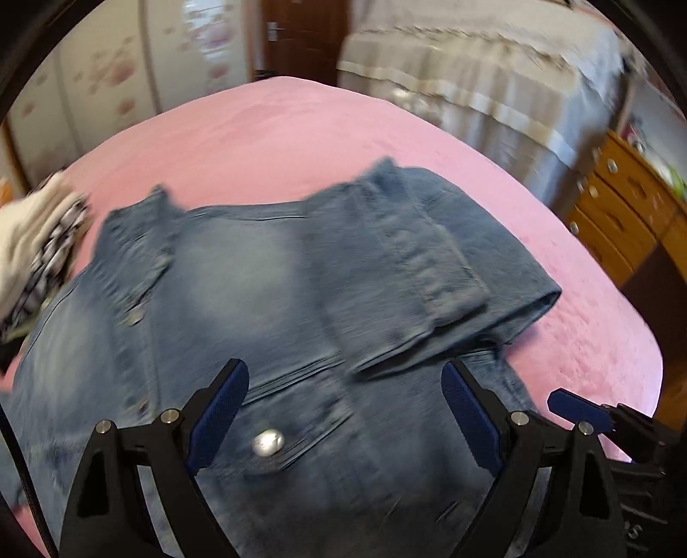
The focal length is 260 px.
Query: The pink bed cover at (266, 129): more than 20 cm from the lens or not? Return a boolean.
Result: true
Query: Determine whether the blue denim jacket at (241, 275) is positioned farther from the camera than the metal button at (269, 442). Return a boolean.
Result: true
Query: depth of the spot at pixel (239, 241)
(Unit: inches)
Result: Estimated at 9.8 in.
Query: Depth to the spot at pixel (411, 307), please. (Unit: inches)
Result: Estimated at 7.1 in.
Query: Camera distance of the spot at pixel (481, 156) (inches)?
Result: Approximately 15.4 in.
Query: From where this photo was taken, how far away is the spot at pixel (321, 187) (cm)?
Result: It's roughly 30.4 cm from the lens.
